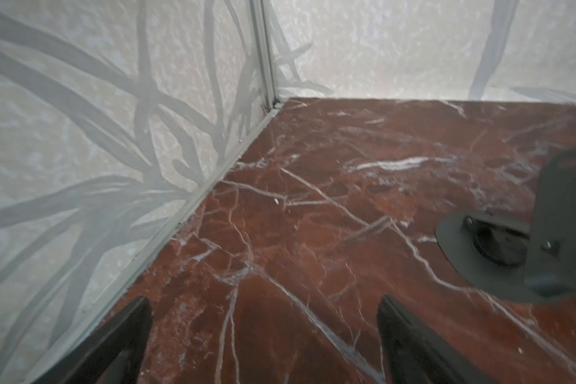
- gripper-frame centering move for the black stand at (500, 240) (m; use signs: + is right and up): 0.207, -0.046
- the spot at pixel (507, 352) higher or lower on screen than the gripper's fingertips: lower
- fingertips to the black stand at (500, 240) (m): 0.231
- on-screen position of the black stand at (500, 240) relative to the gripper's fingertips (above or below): above
